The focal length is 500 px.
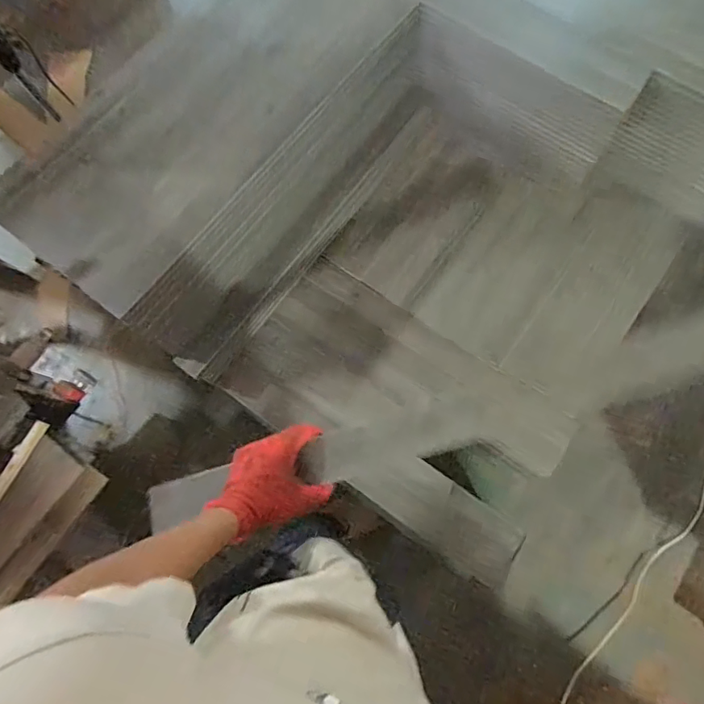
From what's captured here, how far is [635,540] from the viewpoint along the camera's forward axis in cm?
141.3

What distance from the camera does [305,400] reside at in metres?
1.180

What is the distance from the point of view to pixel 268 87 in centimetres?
102.6

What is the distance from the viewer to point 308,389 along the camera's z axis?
1184 millimetres

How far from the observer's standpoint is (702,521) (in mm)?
1400

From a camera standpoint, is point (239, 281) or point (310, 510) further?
point (239, 281)

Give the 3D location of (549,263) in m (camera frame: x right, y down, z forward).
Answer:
(0.466, -0.210, 1.144)

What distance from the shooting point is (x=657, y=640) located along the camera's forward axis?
1.401 metres

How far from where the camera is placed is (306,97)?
3.330 ft

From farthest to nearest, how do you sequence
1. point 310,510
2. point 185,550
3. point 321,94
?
point 321,94 → point 310,510 → point 185,550

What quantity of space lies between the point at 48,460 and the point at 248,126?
0.815 m

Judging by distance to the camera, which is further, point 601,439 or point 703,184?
point 601,439

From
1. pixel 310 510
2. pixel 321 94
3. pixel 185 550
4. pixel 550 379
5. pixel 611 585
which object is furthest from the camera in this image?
pixel 611 585

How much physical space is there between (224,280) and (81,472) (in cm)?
54.5

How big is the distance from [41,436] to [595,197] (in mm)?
1348

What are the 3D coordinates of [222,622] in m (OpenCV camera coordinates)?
(-0.121, 0.256, 0.501)

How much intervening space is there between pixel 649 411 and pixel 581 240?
2.019 ft

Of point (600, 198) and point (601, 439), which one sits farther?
point (601, 439)

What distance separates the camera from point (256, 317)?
44.28 inches

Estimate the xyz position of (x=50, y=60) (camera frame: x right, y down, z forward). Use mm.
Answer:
(-1099, -1075, 1890)

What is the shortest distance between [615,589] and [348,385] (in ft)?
3.249

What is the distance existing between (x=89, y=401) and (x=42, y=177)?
808mm

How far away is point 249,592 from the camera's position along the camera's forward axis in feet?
1.735
